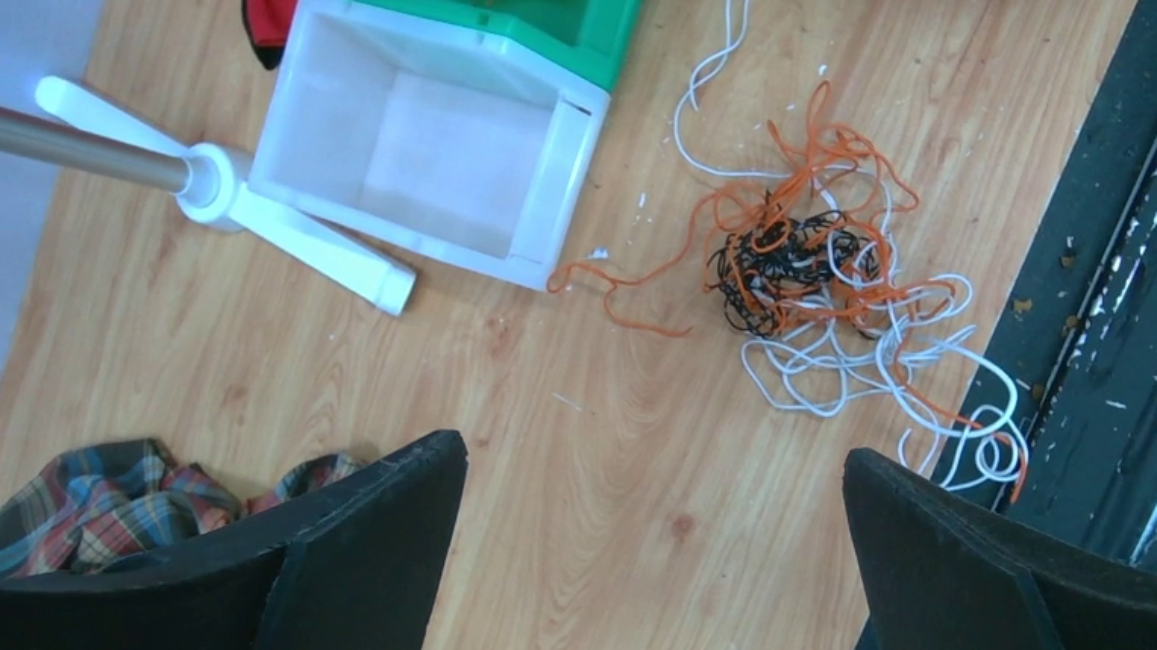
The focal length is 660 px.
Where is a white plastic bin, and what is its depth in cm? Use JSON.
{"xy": [431, 137], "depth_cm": 43.5}
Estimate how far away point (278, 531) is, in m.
0.087
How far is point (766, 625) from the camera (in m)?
0.378
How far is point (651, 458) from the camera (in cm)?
39.6
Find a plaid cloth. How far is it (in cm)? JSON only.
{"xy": [114, 503], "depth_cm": 44.7}
